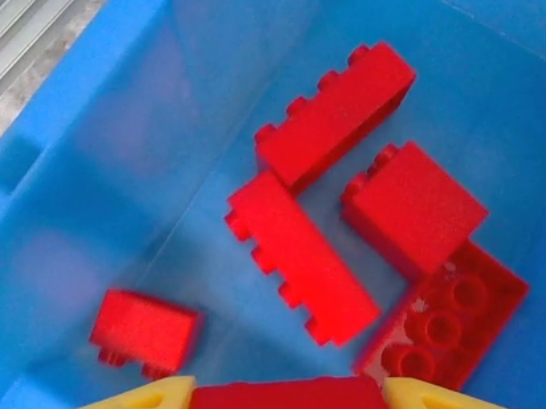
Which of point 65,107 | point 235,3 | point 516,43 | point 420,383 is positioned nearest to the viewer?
point 420,383

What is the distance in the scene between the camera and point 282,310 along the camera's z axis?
206 millimetres

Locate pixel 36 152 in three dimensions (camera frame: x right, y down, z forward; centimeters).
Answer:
(-4.8, -1.0, 10.6)

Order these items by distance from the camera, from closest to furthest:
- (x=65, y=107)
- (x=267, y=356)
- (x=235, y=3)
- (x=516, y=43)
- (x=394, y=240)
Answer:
(x=65, y=107) < (x=235, y=3) < (x=394, y=240) < (x=267, y=356) < (x=516, y=43)

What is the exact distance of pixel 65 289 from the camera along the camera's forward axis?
149 mm

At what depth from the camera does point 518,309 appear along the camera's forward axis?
0.603ft

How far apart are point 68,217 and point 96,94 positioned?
3.4 cm

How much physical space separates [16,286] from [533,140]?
20.1 centimetres

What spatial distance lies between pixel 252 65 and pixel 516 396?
0.14 m

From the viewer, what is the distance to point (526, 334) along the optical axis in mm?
169

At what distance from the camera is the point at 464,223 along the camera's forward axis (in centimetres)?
17.9

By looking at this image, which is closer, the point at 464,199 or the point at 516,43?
the point at 464,199

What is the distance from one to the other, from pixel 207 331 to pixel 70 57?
125 millimetres

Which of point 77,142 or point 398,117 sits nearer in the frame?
point 77,142

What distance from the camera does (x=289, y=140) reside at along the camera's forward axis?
0.19 meters

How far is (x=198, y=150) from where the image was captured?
0.610 ft

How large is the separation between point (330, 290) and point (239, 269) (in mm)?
48

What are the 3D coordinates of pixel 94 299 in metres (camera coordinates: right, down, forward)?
(-0.059, 0.032, 0.174)

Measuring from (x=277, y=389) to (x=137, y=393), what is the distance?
0.02m

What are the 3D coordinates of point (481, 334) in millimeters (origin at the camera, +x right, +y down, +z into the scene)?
(75, 47, 184)

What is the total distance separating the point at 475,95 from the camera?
0.22 m

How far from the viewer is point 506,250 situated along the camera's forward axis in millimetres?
209

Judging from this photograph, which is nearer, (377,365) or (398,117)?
(377,365)
